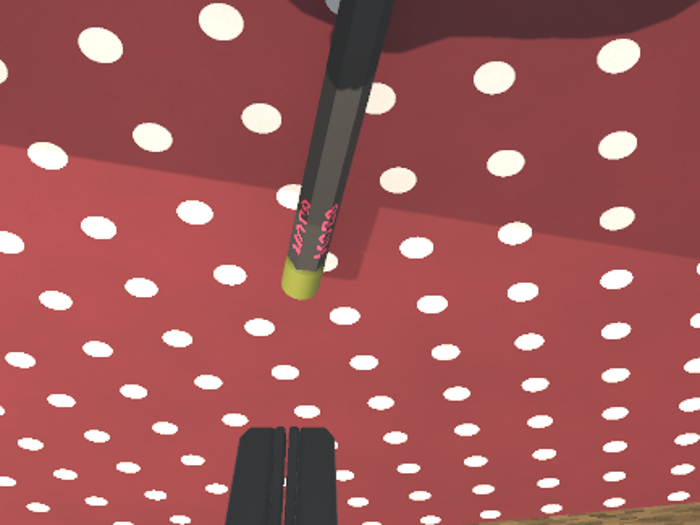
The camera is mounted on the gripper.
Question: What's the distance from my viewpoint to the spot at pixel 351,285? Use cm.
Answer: The depth is 22.8 cm.

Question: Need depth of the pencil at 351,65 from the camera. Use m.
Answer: The camera is 0.160 m from the pencil at 351,65.

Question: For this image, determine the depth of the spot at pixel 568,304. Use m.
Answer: About 0.235 m.

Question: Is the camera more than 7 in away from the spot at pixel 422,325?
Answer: yes

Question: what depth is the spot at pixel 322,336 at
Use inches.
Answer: 9.8 in from the camera.

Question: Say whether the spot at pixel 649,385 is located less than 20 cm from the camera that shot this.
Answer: no

